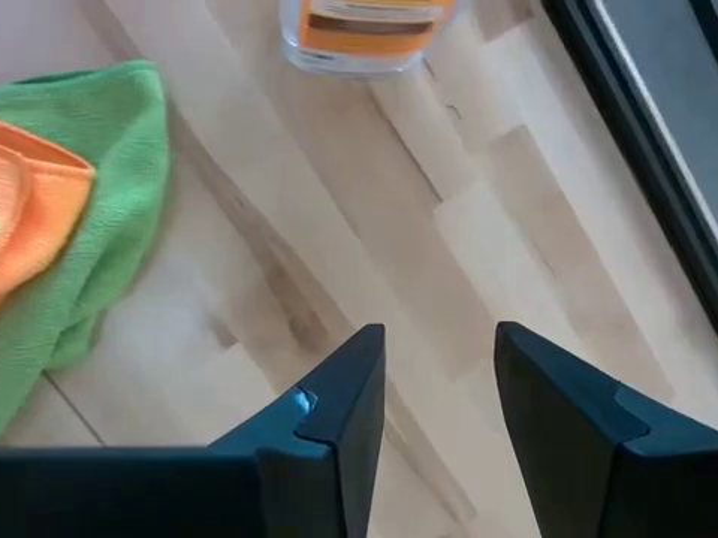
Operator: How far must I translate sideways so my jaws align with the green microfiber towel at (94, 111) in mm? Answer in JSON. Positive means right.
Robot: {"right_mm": -167}
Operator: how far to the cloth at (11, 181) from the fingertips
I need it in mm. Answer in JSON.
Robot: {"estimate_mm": 212}
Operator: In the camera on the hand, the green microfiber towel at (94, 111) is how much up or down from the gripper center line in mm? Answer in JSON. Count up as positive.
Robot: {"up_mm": 43}
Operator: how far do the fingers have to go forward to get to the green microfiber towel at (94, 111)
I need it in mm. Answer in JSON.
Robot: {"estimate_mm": 159}
